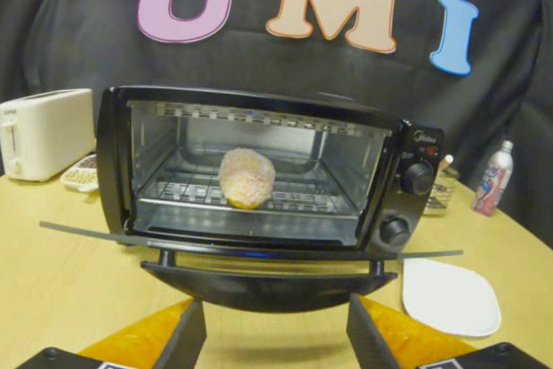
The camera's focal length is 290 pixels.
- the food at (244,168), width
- 5.5 centimetres
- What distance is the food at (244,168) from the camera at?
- 28.2 centimetres
